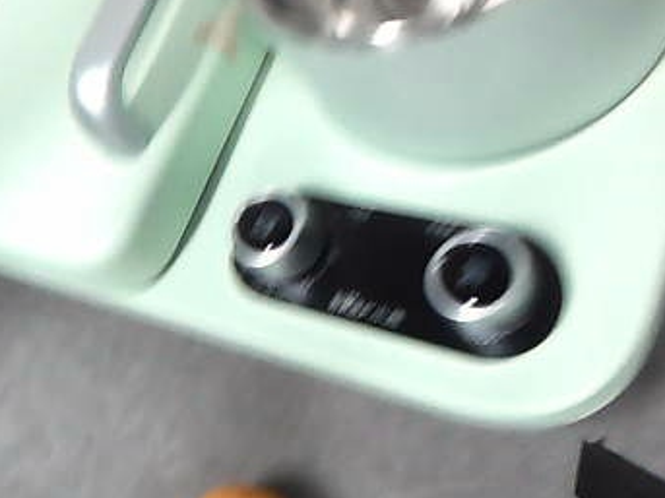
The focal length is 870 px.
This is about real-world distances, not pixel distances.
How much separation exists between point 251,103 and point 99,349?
0.150m

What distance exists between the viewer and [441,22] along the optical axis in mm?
267

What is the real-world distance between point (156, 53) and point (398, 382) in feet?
0.554

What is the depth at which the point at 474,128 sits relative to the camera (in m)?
0.312

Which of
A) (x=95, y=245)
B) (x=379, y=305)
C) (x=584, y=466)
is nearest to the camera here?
(x=584, y=466)

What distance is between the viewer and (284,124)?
1.241 feet

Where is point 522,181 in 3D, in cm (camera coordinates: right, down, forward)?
(6.8, -2.4, 32.4)

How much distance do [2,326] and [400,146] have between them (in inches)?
10.30

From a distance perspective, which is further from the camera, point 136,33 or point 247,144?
point 247,144

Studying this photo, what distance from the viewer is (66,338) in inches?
17.66

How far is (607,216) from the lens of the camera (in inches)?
12.09

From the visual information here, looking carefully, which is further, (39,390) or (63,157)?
(39,390)

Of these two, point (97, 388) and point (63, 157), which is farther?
point (97, 388)

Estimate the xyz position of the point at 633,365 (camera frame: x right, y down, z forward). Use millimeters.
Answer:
(95, 37, 290)

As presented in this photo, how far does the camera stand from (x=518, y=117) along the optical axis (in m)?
0.308

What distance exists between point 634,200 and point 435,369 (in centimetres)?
8.8

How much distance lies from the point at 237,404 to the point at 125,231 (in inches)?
3.90

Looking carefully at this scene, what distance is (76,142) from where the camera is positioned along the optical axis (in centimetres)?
37.7

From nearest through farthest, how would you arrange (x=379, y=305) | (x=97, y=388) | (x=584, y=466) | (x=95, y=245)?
1. (x=584, y=466)
2. (x=379, y=305)
3. (x=95, y=245)
4. (x=97, y=388)

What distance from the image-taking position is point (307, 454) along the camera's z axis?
37.1 cm

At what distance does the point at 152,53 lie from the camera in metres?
0.360

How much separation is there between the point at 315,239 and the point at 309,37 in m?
0.080

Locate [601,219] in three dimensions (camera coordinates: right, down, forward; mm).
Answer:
(91, -10, 307)
